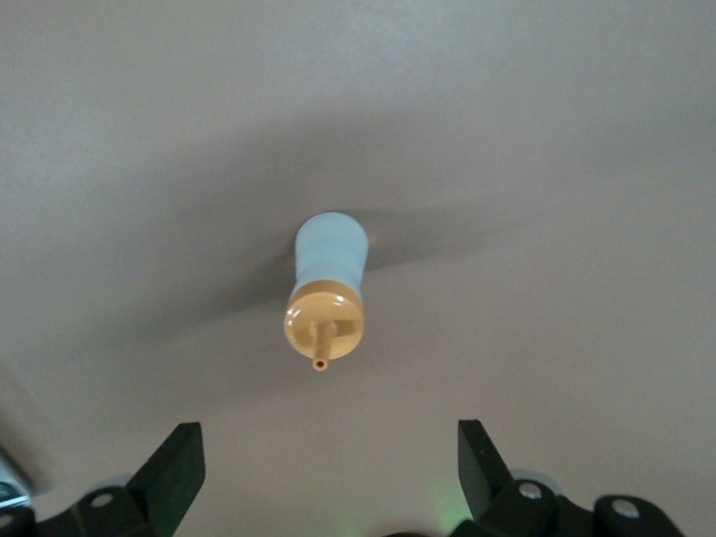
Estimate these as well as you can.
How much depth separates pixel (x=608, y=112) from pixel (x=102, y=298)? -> around 6.5 centimeters
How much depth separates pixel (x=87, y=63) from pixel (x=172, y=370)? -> around 12.5 centimeters
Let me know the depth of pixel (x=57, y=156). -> around 39.3 centimeters
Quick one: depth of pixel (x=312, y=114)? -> around 38.3 centimeters
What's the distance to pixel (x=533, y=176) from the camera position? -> around 40.7 centimeters
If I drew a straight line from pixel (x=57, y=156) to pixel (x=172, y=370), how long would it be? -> around 24.7 centimeters
